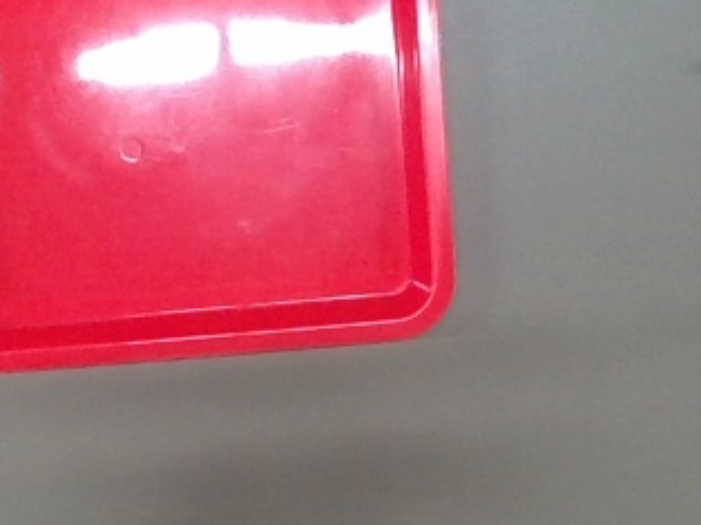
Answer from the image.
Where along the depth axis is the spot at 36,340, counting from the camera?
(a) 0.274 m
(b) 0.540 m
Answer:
(b)
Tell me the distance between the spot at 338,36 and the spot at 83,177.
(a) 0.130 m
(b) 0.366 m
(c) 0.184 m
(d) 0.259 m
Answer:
(c)
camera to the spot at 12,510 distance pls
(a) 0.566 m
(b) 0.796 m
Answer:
(a)
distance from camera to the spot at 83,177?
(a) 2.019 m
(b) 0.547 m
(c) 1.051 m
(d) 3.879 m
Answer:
(b)
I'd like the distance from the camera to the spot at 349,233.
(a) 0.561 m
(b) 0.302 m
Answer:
(a)
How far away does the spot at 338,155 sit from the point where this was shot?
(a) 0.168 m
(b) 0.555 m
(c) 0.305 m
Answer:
(b)
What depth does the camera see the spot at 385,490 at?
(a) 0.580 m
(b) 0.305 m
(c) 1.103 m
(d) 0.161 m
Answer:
(a)
